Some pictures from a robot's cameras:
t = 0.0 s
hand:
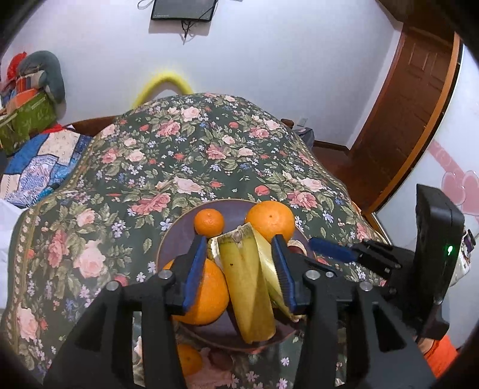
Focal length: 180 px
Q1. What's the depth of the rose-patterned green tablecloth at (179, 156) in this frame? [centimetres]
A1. 38.5 cm, roughly.

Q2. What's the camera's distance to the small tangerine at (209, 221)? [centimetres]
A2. 20.9 cm or so.

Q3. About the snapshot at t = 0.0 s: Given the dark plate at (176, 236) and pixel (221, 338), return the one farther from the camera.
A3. The farther one is the dark plate at (176, 236).

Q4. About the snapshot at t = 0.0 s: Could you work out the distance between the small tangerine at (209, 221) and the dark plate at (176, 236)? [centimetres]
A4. Roughly 4.3 cm in a straight line.

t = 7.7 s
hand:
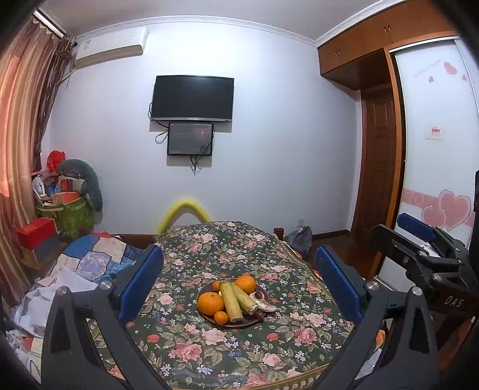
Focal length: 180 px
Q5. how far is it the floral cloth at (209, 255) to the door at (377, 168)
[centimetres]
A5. About 211.4 cm, straight-line.

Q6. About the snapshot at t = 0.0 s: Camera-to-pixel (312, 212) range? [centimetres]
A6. 29.8 cm or so.

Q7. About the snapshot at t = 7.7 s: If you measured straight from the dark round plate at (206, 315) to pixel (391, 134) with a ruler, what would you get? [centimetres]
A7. ~231.2 cm

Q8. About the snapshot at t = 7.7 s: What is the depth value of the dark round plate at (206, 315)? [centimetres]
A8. Its depth is about 36.8 cm.

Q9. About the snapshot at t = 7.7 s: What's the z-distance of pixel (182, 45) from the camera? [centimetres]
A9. 133.0 cm.

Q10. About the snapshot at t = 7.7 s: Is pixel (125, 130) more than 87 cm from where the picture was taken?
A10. yes

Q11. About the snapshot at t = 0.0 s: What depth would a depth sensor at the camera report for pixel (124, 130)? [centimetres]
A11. Its depth is about 42.6 cm.

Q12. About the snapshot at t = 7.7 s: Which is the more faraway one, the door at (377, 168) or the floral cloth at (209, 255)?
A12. The door lies farther out.

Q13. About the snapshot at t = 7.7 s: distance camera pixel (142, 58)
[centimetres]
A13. Looks like 126.0 cm.

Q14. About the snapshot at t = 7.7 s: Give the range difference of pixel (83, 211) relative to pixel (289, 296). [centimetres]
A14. 74.5 cm farther.

